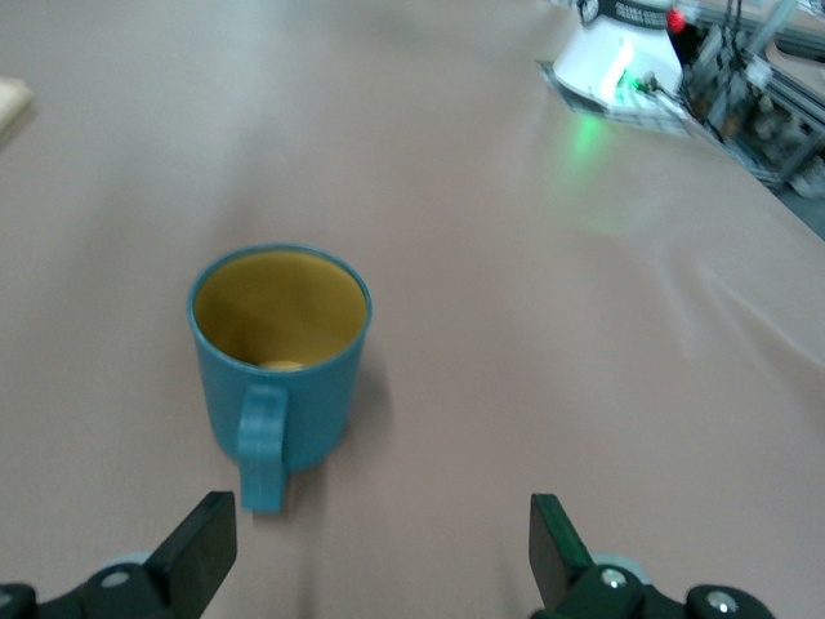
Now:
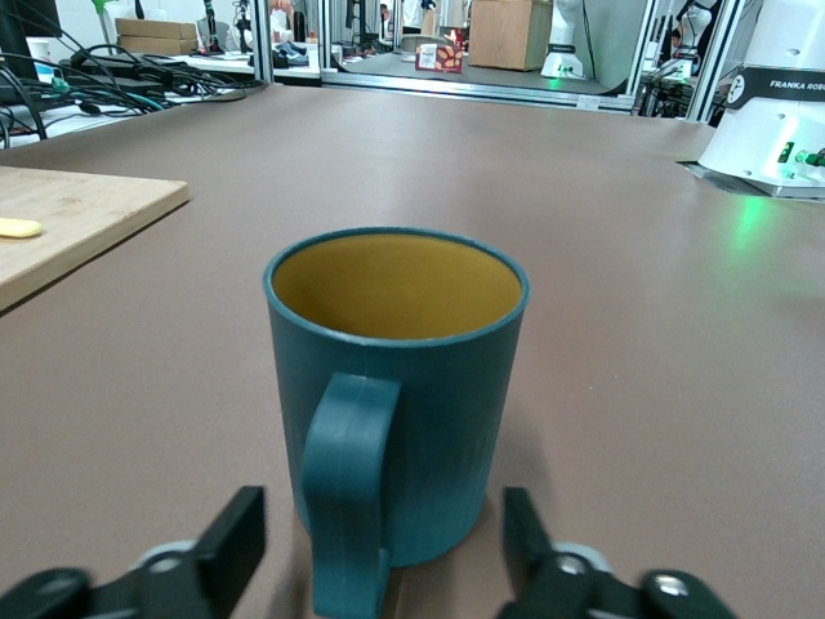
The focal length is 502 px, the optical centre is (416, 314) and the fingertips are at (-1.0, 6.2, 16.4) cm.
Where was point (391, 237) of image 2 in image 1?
[275, 254]
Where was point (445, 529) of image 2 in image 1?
[320, 445]
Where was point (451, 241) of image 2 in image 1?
[320, 258]
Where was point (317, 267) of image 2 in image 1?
[223, 284]
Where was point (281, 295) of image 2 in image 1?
[200, 322]
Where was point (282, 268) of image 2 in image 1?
[200, 293]
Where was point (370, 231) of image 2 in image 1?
[260, 249]
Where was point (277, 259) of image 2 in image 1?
[196, 285]
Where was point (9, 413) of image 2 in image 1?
out of view
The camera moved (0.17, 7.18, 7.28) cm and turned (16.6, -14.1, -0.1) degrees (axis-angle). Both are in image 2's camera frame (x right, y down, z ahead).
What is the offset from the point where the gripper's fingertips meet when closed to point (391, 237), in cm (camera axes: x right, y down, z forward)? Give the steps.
Same point in image 1: (275, 254)
Lens distortion: small
Without the rotation = (275, 254) rotated by (-16.6, 14.1, 0.1) degrees = (402, 401)
Shift in y = 401 − 237 = 164 px
Pixels from centre = 401 − 314 = 87 px
Depth = (focal length × move down − pixels from centre × move ahead) / shift = (502 × 7.18 − 87 × 7.28) / 164 = (3604.36 − 633.36) / 164 = 2971 / 164 = 18.1 cm
Right of the camera = (x − centre x) × depth / focal length = (391 − 416) × 18.1 / 502 = -0.9 cm
Down from the camera = (y − centre y) × depth / focal length = (237 − 314) × 18.1 / 502 = -2.8 cm
Offset = (right, down, depth) − fingertips = (-0.9, -2.8, 18.1) − (-1.0, 6.2, 16.4) = (0.1, -9.0, 1.7) cm
Between the fingers? no
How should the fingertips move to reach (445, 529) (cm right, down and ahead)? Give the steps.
Same point in image 1: (320, 445)
Lens distortion: small
Without the rotation = (320, 445) rotated by (-16.6, 14.1, 0.1) degrees = (441, 615)
Shift in y = 615 − 529 = 86 px
Pixels from centre = 615 − 314 = 301 px
Depth = (focal length × move down − pixels from centre × move ahead) / shift = (502 × 7.18 − 301 × 7.28) / 86 = (3604.36 − 2191.28) / 86 = 1413.08 / 86 = 16.4 cm
Right of the camera = (x − centre x) × depth / focal length = (445 − 416) × 16.4 / 502 = 0.9 cm
Down from the camera = (y − centre y) × depth / focal length = (529 − 314) × 16.4 / 502 = 7.0 cm
Offset = (right, down, depth) − fingertips = (0.9, 7.0, 16.4) − (-1.0, 6.2, 16.4) = (1.9, 0.8, 0.0) cm
Between the fingers? yes
